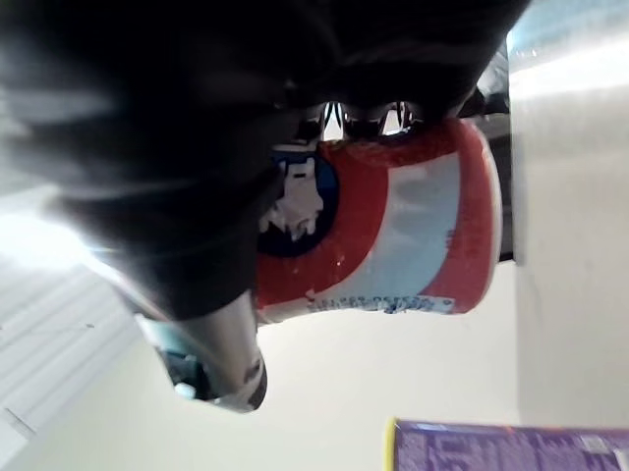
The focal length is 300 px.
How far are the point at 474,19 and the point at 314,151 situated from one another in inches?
1.95

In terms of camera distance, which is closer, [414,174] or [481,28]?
[481,28]

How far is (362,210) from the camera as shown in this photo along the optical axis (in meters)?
0.09

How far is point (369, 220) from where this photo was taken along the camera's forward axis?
0.09 metres

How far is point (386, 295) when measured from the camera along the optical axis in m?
0.10

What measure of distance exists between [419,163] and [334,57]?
42mm

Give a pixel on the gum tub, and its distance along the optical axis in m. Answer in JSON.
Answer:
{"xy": [393, 225], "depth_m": 0.090}

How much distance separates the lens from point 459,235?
89mm

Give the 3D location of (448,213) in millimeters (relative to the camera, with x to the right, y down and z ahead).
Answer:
(43, -10, 89)

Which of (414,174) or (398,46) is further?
(414,174)

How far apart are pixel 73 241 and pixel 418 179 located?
0.09 meters

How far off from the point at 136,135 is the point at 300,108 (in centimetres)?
4.0

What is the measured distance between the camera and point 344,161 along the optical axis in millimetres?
92

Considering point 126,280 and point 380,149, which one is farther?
point 380,149

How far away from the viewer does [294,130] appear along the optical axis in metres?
0.07

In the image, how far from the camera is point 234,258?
0.223 ft

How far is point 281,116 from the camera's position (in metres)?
0.06

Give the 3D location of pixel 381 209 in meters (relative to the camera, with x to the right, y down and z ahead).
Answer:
(0.023, -0.011, 0.090)
